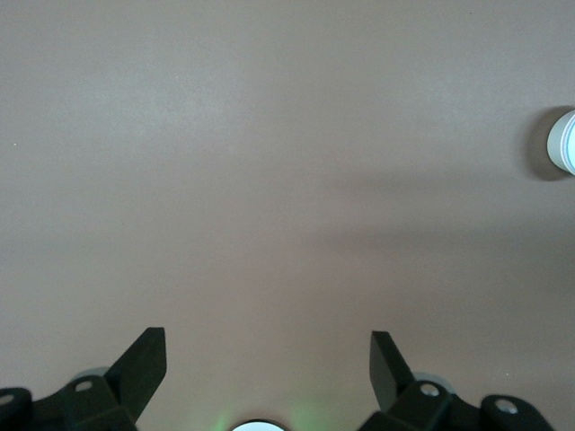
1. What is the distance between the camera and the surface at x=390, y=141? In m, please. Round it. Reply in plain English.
Somewhere near 0.56 metres.
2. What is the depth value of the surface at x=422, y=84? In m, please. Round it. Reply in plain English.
Its depth is about 0.54 metres.
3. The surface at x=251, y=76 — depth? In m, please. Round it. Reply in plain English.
Maybe 0.54 metres.
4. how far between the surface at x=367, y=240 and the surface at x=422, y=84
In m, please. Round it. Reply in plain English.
I'd say 0.26 metres.
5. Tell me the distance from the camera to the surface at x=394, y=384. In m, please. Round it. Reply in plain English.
About 0.11 metres.
